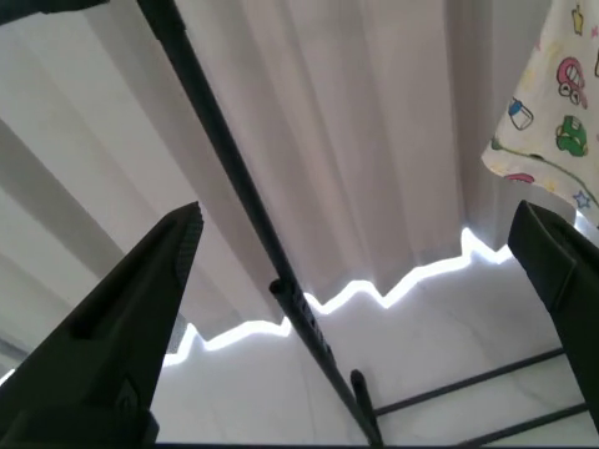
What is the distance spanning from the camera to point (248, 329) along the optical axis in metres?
1.319

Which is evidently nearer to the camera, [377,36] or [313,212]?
[377,36]

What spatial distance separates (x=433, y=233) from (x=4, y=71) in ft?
3.550

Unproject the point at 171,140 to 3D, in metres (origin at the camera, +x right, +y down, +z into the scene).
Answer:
(-0.272, -0.178, 0.875)

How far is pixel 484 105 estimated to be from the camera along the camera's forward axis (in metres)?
0.942

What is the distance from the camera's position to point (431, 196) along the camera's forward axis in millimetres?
1109

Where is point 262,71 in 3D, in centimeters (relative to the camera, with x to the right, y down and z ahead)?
(-7.5, -31.1, 82.8)

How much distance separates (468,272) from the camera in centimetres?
124.2

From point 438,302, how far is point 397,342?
7.07 inches

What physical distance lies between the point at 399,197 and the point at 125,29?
74.6 cm

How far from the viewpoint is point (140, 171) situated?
0.915m

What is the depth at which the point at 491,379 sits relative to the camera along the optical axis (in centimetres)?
103.2

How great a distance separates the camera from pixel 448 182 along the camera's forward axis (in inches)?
42.57

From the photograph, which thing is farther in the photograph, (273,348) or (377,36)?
(273,348)

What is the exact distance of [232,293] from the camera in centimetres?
123.5

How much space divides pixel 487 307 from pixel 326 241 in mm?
516

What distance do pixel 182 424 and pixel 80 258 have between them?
55.7 centimetres

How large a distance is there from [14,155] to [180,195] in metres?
0.330

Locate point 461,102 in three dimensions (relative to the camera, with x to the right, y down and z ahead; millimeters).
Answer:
(382, -287, 932)

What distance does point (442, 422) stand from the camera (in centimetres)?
99.9

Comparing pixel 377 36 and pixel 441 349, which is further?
pixel 441 349
